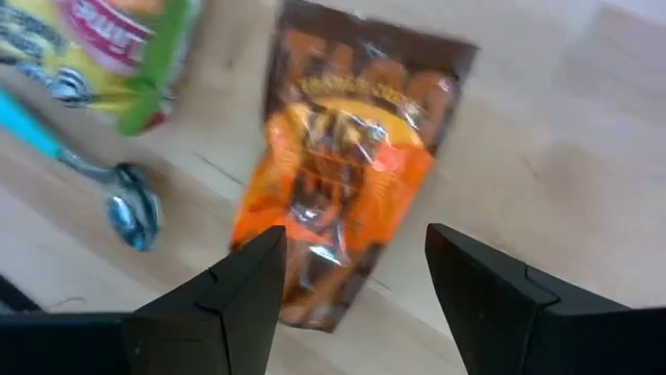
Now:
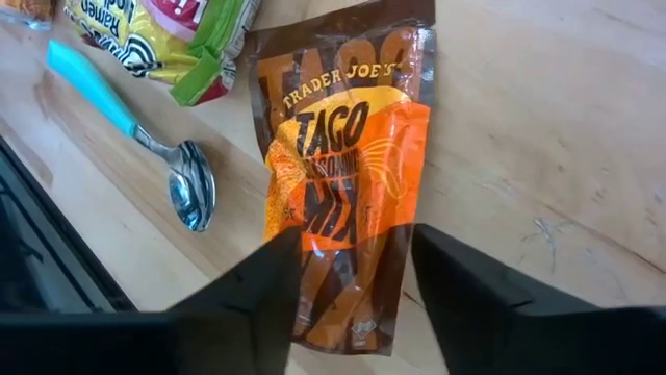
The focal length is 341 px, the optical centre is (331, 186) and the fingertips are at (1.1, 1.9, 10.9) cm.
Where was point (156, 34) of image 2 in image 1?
[91, 69]
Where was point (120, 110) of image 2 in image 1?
[41, 134]
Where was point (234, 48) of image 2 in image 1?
[172, 80]
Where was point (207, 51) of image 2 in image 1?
[149, 86]
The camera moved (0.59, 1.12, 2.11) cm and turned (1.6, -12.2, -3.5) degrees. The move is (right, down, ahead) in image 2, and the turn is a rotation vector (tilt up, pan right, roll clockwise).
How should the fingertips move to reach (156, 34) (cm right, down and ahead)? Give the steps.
In image 1: (91, 69)
Lens distortion: small
Corrected for the turn = (91, 69) rotated by (-1.6, 12.2, 3.5) degrees = (194, 81)
Shift in y = 81 − 34 = 47 px
Pixels from centre = 81 − 186 = -105 px
Depth = (focal length × move down − pixels from centre × move ahead) / shift = (341 × 1.12 − (-105) × 2.11) / 47 = (381.92 − (-221.55)) / 47 = 603.47 / 47 = 12.8 cm
Right of the camera = (x − centre x) × depth / focal length = (156 − 331) × 12.8 / 341 = -6.6 cm
Down from the camera = (y − centre y) × depth / focal length = (34 − 186) × 12.8 / 341 = -5.7 cm
Offset = (right, down, depth) − fingertips = (-6.6, -5.7, 12.8) − (1.1, 1.9, 10.9) = (-7.7, -7.6, 1.9) cm
Between the fingers? no
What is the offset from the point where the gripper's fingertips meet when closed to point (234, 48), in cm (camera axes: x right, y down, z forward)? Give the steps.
In image 1: (172, 80)
Lens distortion: small
Corrected for the turn = (172, 80) rotated by (-1.6, 12.2, 3.5) degrees = (260, 91)
Shift in y = 91 − 48 = 43 px
Pixels from centre = 91 − 186 = -95 px
Depth = (focal length × move down − pixels from centre × move ahead) / shift = (341 × 1.12 − (-95) × 2.11) / 43 = (381.92 − (-200.45)) / 43 = 582.37 / 43 = 13.5 cm
Right of the camera = (x − centre x) × depth / focal length = (234 − 331) × 13.5 / 341 = -3.8 cm
Down from the camera = (y − centre y) × depth / focal length = (48 − 186) × 13.5 / 341 = -5.5 cm
Offset = (right, down, depth) − fingertips = (-3.8, -5.5, 13.5) − (1.1, 1.9, 10.9) = (-4.9, -7.4, 2.6) cm
Between the fingers? no
